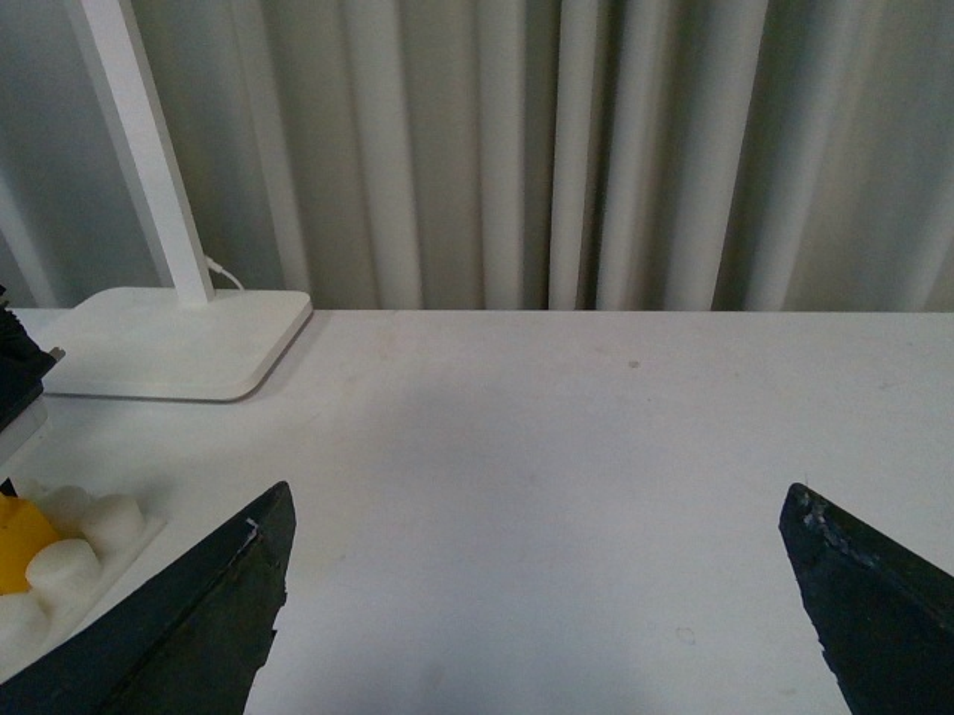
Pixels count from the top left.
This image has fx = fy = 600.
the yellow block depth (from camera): 265 millimeters
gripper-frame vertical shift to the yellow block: Down 128 millimeters
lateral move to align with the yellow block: Left 211 millimeters
